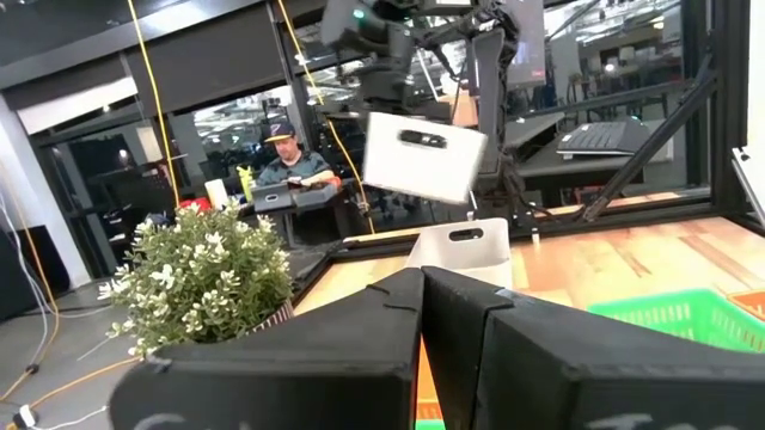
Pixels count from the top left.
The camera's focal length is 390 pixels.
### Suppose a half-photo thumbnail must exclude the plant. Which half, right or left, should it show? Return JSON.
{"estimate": "right"}

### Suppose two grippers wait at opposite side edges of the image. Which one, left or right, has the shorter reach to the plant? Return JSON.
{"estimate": "left"}

